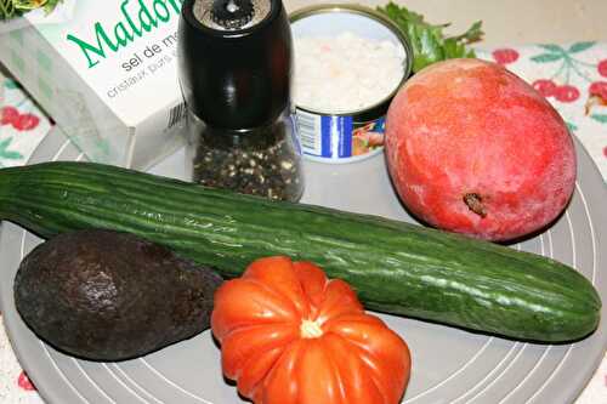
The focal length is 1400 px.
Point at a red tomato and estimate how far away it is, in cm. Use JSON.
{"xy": [306, 340], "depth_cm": 74.9}
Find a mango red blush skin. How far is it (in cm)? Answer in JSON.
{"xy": [478, 152], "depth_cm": 80.2}
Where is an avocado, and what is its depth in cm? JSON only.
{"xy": [113, 295], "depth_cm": 77.6}
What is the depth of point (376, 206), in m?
0.884
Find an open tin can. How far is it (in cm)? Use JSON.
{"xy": [346, 123], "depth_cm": 87.3}
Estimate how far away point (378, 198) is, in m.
0.888
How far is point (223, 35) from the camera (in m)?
0.778
